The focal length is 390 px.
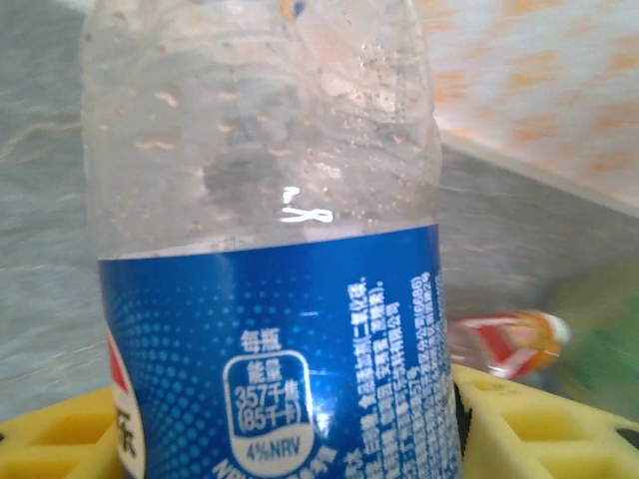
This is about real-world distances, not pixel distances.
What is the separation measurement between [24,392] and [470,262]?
0.393 m

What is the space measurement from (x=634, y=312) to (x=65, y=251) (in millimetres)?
453

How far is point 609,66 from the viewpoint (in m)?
0.410

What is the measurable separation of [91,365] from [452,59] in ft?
1.418

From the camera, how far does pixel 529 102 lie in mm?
459

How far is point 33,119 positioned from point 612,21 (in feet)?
1.682

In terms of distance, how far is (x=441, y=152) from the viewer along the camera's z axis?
0.466 m

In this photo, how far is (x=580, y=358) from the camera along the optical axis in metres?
0.363

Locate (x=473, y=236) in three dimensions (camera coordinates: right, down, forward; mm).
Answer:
(176, -5, 434)

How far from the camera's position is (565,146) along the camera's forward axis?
52.1 centimetres

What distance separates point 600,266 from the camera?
0.507 metres

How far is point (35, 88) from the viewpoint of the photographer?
305 millimetres

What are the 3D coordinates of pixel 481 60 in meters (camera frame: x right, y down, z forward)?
(0.178, -0.192, 0.414)

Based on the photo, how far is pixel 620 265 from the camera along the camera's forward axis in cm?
37.5

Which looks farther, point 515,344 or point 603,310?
point 603,310

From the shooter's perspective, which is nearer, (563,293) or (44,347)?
(44,347)

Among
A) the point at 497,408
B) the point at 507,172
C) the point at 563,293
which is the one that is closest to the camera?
the point at 497,408

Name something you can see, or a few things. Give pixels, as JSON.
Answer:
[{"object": "bottle", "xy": [271, 200]}]
